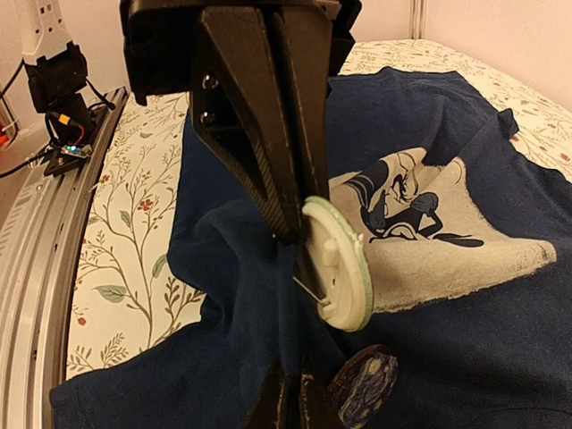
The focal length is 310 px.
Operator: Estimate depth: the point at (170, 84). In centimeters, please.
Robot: 11.7cm
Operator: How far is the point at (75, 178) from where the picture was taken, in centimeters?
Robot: 31.2cm
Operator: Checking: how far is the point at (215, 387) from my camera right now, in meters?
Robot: 0.139m
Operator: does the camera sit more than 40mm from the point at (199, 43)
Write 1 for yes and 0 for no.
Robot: 1
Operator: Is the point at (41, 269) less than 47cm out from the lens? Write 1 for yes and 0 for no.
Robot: 1
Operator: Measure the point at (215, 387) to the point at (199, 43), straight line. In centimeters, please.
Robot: 15.7cm
